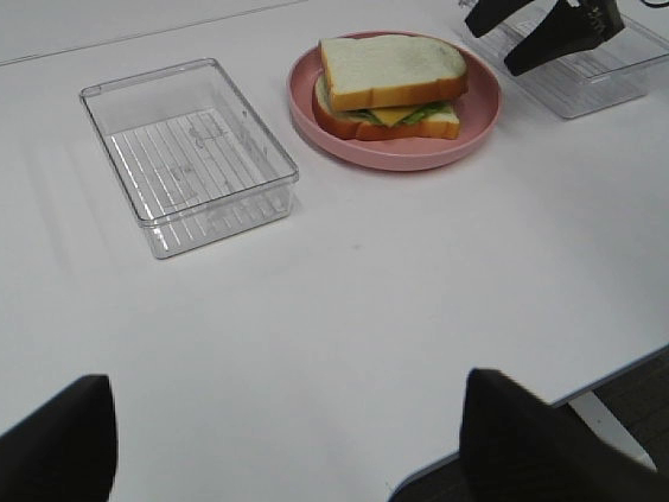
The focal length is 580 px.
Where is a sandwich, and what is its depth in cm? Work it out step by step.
Position in the image: (390, 86)
Edges: (314, 87), (466, 87)
Size in the image = 466 − 314 = 152 px
True size ≈ 14.6 cm
Depth = focal length × true size / size in the image = 580 × 14.6 / 152 = 55.7 cm
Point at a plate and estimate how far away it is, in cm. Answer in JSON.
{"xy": [477, 107], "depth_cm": 58.5}
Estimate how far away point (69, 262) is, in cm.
46.5
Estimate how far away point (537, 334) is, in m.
0.429
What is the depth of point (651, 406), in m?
1.261
